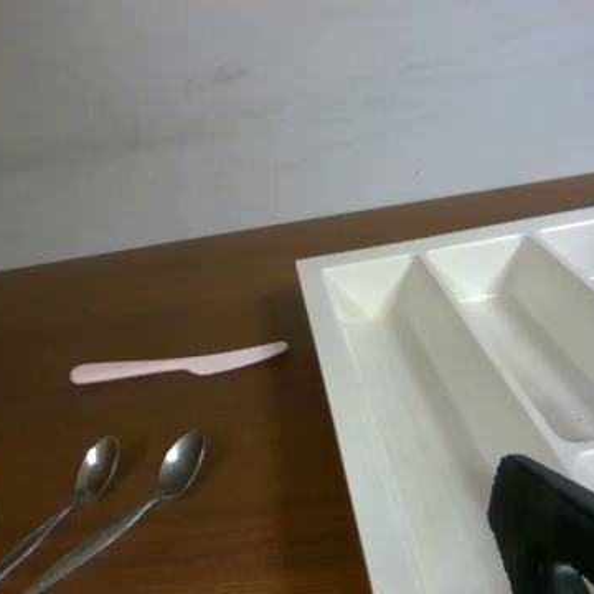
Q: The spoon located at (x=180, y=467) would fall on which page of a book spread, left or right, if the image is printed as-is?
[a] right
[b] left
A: [b]
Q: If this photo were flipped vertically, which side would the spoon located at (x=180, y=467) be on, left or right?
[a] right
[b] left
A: [b]
